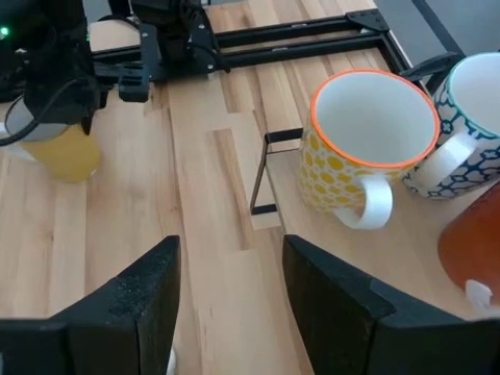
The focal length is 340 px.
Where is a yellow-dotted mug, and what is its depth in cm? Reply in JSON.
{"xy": [371, 129], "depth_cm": 26.1}
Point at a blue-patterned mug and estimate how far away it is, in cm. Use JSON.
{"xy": [488, 94], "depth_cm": 24.6}
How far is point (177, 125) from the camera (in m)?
0.555
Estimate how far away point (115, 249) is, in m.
0.463
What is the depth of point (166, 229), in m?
0.472
